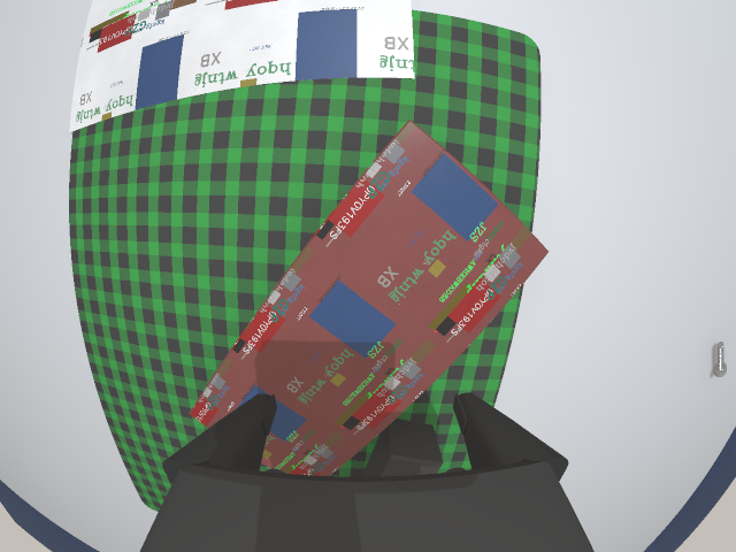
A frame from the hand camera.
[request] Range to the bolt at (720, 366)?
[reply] around 169 mm
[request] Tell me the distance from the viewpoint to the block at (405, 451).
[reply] around 146 mm
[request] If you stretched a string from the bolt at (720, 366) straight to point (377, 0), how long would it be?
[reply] around 393 mm
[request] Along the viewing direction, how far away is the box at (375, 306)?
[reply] around 135 mm
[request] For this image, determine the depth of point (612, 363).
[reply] around 172 mm
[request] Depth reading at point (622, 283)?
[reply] around 159 mm
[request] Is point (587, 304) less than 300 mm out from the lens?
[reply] yes
